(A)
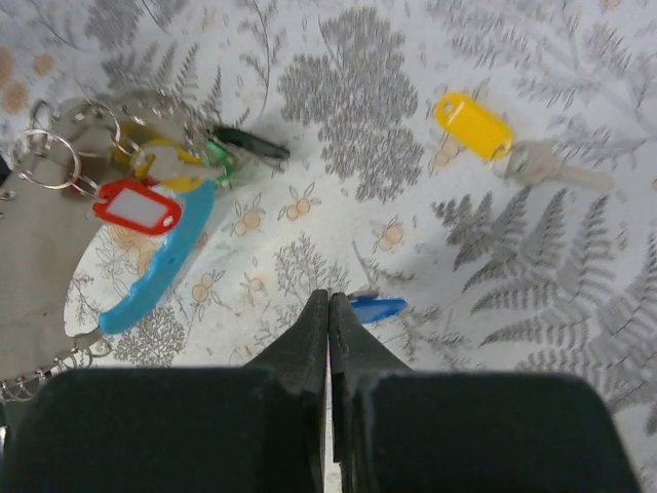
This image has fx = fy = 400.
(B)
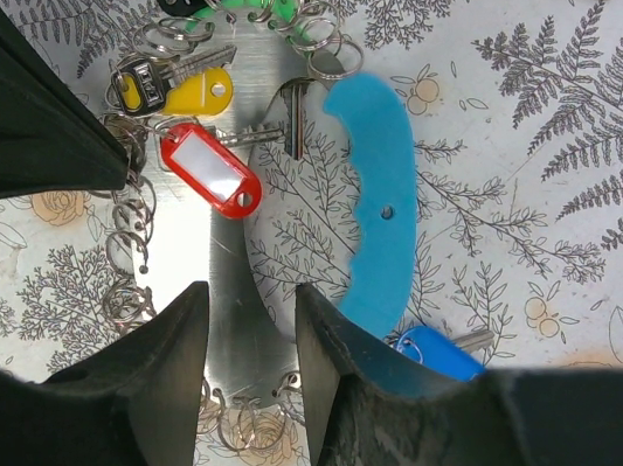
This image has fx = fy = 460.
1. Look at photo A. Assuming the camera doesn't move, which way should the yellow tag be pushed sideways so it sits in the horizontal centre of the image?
left
